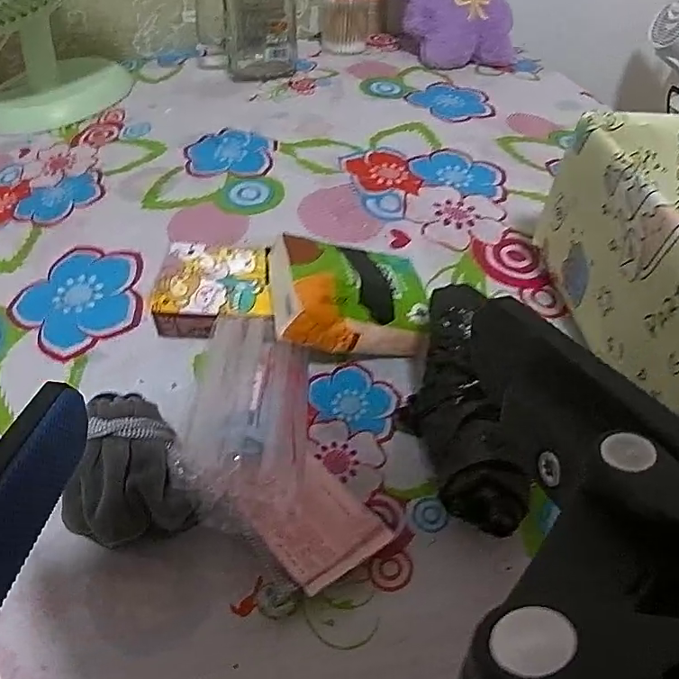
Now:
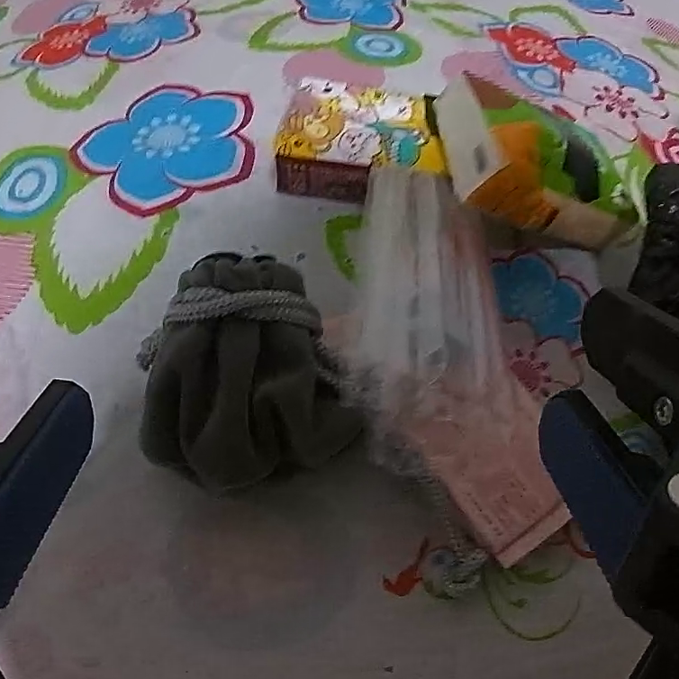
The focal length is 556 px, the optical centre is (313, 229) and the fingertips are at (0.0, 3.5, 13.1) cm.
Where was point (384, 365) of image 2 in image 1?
[198, 462]
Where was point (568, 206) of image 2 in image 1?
[368, 330]
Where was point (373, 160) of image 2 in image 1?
[219, 310]
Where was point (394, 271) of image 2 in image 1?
[215, 397]
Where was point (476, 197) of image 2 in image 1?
[288, 334]
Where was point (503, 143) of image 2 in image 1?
[300, 294]
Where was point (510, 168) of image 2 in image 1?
[306, 313]
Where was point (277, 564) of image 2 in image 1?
[160, 598]
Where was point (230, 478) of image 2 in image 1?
[115, 536]
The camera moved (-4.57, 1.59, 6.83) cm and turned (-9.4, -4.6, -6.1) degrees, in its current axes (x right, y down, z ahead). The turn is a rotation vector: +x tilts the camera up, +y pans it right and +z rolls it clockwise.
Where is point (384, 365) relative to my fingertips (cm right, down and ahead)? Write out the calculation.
Match in image 1: (198, 462)
Lens distortion: too large to triangulate
Depth ≈ 11.3 cm
Right of the camera = (x - centre x) · depth / focal length = (384 - 313) · 11.3 / 556 = 1.4 cm
Down from the camera = (y - centre y) · depth / focal length = (365 - 229) · 11.3 / 556 = 2.8 cm
Offset = (right, down, depth) - fingertips = (1.4, 2.8, 11.3) - (0.0, 3.5, 13.1) = (1.4, -0.7, -1.8) cm
If I closed now, would that point be between the fingertips? maybe
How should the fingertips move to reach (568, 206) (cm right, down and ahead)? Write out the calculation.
Match in image 1: (368, 330)
Lens distortion: too large to triangulate
Depth ≈ 17.5 cm
Right of the camera ≈ 8.7 cm
Down from the camera ≈ -0.8 cm
Offset = (right, down, depth) - fingertips = (8.7, -0.8, 17.5) - (0.0, 3.5, 13.1) = (8.7, -4.3, 4.4) cm
If I closed now, would that point be between the fingertips? no
